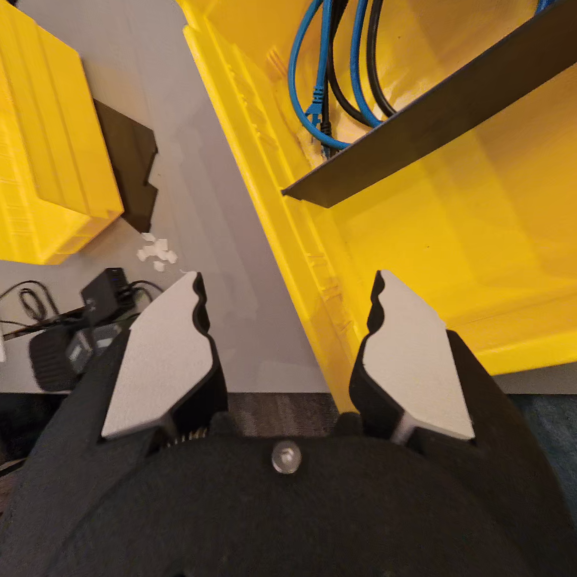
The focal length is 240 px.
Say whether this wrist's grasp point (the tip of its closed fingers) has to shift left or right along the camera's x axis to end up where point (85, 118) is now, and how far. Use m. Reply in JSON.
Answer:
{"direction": "left", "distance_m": 0.298}

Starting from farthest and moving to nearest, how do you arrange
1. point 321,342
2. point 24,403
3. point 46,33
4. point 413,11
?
point 24,403, point 46,33, point 413,11, point 321,342

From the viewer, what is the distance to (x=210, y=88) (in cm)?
14.5

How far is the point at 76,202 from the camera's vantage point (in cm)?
31.2

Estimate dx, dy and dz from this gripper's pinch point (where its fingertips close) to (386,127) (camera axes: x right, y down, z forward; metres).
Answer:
(0.053, -0.078, -0.010)

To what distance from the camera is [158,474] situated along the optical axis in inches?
1.83

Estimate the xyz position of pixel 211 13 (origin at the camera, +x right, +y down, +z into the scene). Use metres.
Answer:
(-0.053, -0.188, 0.166)

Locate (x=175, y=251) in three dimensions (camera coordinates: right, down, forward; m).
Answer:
(-0.158, -0.052, 0.338)

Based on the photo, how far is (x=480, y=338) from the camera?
0.151m

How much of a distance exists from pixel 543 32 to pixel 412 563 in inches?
7.59

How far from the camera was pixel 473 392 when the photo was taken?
65mm

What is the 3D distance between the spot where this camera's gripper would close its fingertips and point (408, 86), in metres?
0.168

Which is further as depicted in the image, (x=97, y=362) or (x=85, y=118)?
(x=85, y=118)

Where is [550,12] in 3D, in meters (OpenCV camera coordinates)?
(0.104, -0.109, 0.096)

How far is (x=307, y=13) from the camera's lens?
0.169m

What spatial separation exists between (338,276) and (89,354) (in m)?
0.411

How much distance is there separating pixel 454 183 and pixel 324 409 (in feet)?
3.419

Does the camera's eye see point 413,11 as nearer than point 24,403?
Yes

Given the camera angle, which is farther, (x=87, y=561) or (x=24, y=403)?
(x=24, y=403)

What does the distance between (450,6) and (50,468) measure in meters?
0.299

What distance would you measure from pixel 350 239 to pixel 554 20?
0.466ft

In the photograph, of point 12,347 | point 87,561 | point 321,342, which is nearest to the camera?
point 87,561

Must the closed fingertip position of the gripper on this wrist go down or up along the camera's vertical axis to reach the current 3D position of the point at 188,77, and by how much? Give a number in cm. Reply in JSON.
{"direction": "up", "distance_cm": 23.2}

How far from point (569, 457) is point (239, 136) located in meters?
0.299

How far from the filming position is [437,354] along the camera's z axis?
0.248 ft

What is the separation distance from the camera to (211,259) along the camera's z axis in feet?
0.977

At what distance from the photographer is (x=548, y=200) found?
15.3 cm
